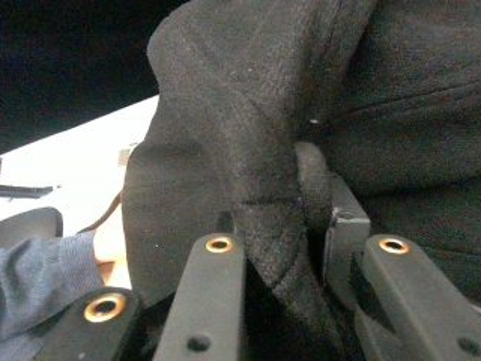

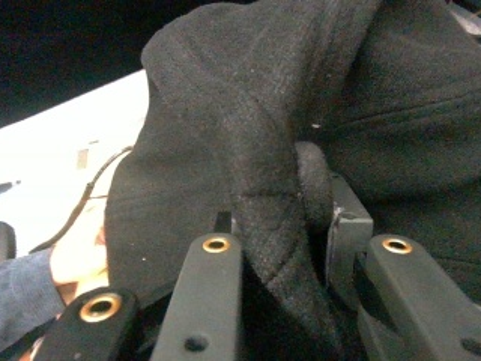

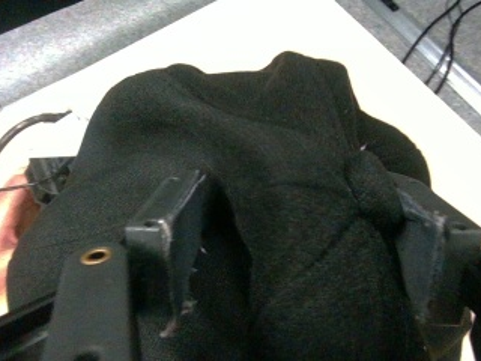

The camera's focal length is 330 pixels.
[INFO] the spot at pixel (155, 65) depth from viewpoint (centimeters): 46
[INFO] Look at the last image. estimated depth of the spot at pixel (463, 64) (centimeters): 119
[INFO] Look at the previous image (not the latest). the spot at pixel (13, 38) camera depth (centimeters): 105
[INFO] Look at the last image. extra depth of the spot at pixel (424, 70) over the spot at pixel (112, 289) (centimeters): 112
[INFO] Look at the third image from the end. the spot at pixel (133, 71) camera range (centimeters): 132
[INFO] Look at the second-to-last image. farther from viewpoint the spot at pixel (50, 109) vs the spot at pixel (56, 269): spot at pixel (50, 109)
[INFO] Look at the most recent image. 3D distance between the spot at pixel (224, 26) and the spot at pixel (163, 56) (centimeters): 10
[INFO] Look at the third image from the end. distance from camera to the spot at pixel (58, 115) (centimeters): 136
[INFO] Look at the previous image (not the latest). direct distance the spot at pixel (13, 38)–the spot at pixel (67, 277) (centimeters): 99
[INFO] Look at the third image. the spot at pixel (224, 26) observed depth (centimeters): 48
